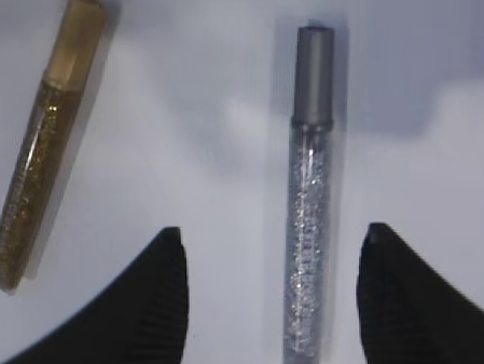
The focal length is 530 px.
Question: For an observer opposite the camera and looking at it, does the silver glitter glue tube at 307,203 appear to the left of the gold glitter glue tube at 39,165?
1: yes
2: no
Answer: 1

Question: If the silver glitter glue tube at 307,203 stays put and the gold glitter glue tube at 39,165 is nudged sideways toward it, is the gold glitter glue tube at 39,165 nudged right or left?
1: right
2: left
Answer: 1

